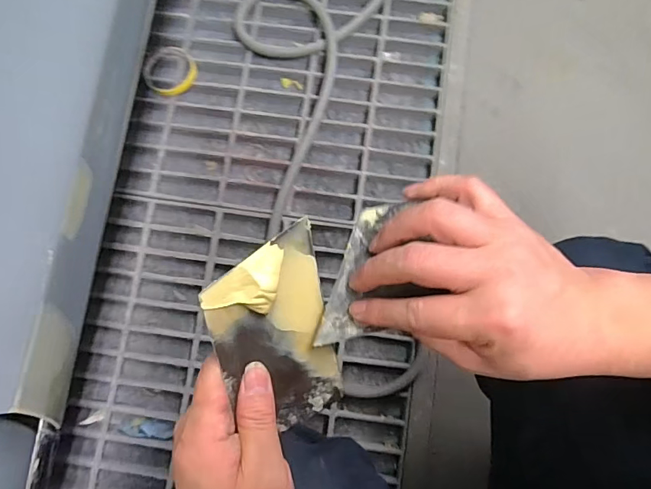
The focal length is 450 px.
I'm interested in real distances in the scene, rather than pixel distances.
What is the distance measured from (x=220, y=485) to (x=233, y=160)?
0.574 metres

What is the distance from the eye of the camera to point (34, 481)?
1.262ft

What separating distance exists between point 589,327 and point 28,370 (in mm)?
326

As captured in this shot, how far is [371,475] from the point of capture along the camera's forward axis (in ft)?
1.317

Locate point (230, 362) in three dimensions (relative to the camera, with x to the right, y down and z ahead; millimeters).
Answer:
(-51, 63, 243)

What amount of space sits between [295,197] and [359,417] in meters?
0.349

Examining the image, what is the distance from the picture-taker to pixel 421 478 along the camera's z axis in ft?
2.048

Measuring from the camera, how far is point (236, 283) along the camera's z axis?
23.8cm

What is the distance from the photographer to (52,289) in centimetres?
30.2

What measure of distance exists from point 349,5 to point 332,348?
668 mm

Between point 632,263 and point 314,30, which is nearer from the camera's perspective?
point 632,263

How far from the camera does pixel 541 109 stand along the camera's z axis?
2.368ft

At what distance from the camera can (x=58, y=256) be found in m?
0.305

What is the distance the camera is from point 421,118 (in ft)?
2.422

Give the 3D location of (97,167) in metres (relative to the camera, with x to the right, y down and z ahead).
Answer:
(-0.175, -0.059, 0.350)

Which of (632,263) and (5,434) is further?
(632,263)

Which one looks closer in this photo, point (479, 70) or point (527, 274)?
point (527, 274)

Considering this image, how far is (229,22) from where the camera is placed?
2.513 ft

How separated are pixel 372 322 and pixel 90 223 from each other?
9.46 inches

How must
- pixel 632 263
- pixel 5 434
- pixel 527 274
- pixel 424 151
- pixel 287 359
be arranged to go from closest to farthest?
pixel 527 274
pixel 287 359
pixel 5 434
pixel 632 263
pixel 424 151

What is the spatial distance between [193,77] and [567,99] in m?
0.605

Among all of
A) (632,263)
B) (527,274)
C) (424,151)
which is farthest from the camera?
(424,151)

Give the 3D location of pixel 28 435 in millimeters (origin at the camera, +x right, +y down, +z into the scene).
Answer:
(-234, 150, 359)
